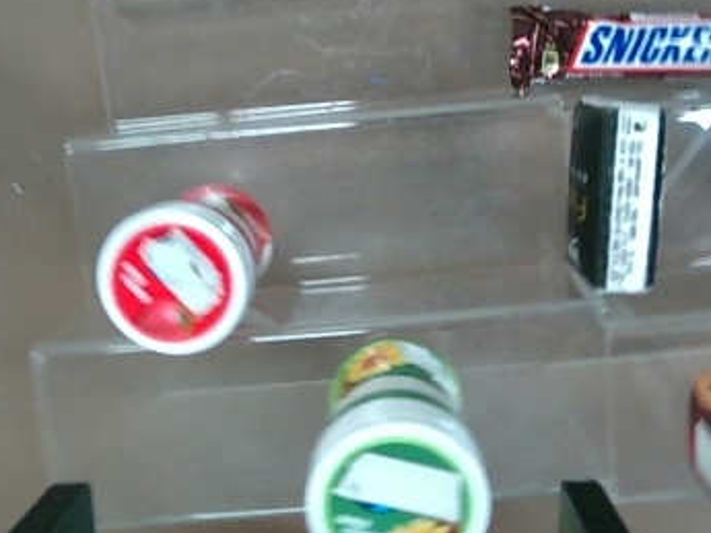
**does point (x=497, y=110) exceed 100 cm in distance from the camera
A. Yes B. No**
B

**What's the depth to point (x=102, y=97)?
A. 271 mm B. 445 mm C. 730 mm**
B

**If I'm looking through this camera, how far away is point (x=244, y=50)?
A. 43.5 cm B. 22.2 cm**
A

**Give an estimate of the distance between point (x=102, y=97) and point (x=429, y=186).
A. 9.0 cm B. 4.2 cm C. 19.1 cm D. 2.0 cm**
C

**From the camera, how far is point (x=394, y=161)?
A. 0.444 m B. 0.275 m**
A

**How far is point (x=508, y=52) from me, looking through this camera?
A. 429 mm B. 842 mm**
A

